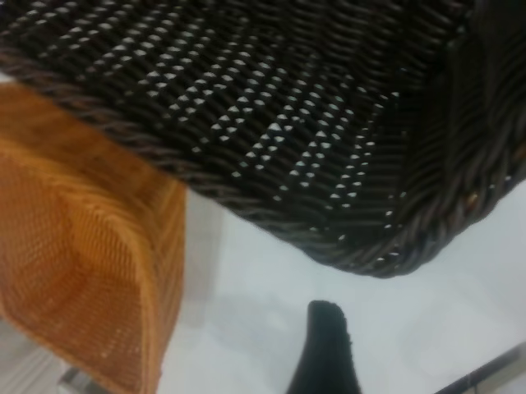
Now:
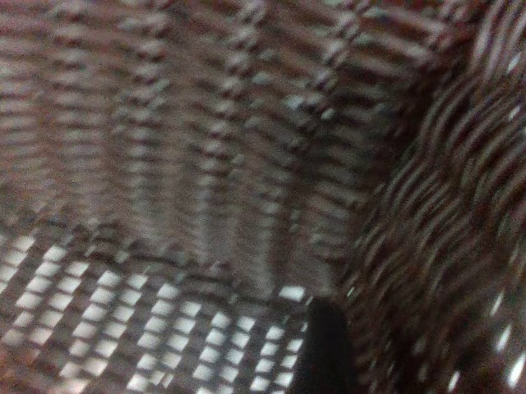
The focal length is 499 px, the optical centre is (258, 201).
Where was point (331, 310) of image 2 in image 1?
on the gripper
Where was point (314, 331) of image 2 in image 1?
on the gripper
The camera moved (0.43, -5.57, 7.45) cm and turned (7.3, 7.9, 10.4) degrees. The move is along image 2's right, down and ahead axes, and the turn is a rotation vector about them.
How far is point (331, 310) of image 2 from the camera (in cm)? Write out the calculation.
In image 1: it moves with the camera, so can't triangulate
Depth by eye ≈ 11.7 cm
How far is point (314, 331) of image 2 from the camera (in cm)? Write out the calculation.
In image 1: it moves with the camera, so can't triangulate
Depth by eye ≈ 10.7 cm
